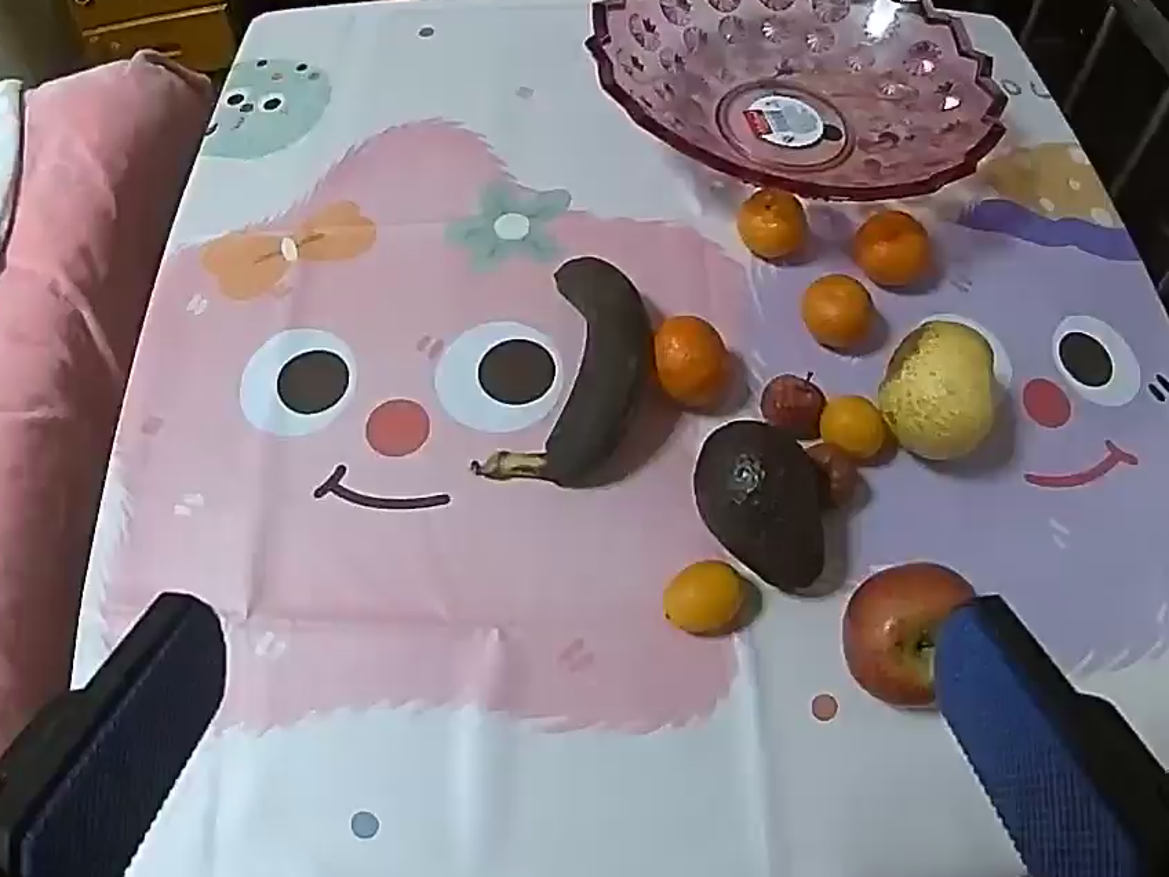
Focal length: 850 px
In a top-bottom mirrored copy of this photo, which side shows the dark avocado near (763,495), left or right? Answer in JSON.
Answer:
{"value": "right"}
If a scanner read the photo column by column starting from the left, which would it reach first: the dark elongated fruit near (616,327) or the brownish small fruit near (793,401)? Answer in JSON.
Answer:
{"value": "the dark elongated fruit"}
A horizontal scan of the image sees the brownish small fruit near (793,401) before the dark elongated fruit near (616,327). At which edge, right or left, does the scan finish? Answer in JSON.
Answer:
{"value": "left"}
In a selfie-style mirrored version of this photo, is the dark avocado on the right side? Answer in JSON.
Answer:
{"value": "no"}
